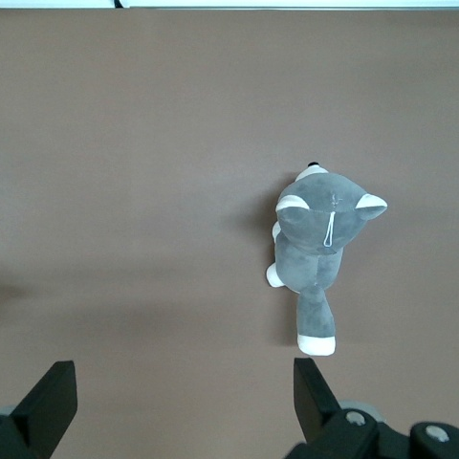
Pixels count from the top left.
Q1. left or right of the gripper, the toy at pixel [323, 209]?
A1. Right.

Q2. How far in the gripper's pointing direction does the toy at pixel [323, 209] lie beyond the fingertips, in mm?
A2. 305 mm.

